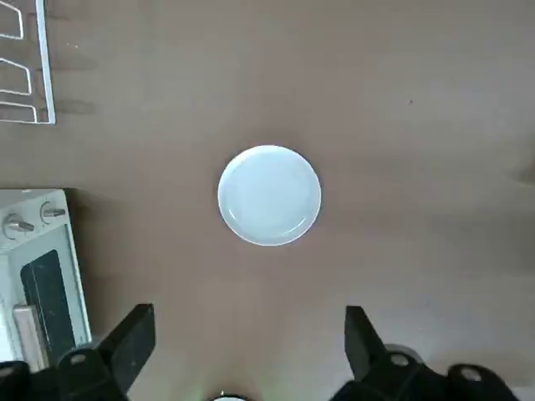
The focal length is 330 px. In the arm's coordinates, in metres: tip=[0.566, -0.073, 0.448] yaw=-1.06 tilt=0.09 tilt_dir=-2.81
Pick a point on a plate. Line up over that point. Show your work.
Plate: pixel (268, 190)
Going straight down, the gripper lands at: (272, 181)
Offset right in the image ≈ -0.007 m
Offset up in the image ≈ -0.016 m
Image right, in the arm's axes = (cos(yaw), sin(yaw)) = (cos(-1.06), sin(-1.06)) = (0.489, -0.872)
Image up, in the arm's axes = (-sin(yaw), cos(yaw)) = (0.872, 0.489)
Move = offset right · image right + offset up · image up = -0.007 · (0.489, -0.872) + (-0.016) · (0.872, 0.489) = (-0.017, -0.002) m
Goal = tip + move = (0.566, -0.073) + (-0.017, -0.002) = (0.549, -0.075) m
Length of the move = √((-0.017)² + (-0.002)²) = 0.017 m
Lined up before the move (within 0.02 m)? 0.017 < 0.02, so yes
